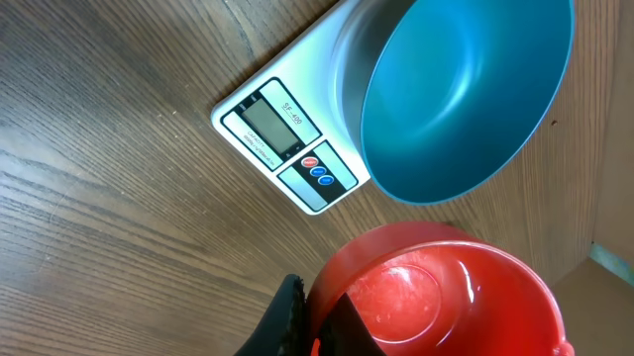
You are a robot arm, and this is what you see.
The camera's distance to pixel (133, 88) comes out to 0.221 m.
Pixel (436, 32) sits 0.245 m from the camera.
From the lens, pixel (215, 34) is about 0.224 m away.
distance from pixel (133, 88) to pixel (436, 32) is roughly 0.225 m
From the viewpoint of this photo, pixel (495, 235) is 0.543 m away.
In this image, the depth of pixel (348, 89) is roughly 0.210 m.
The camera is separated from pixel (145, 113) by 0.233 m.
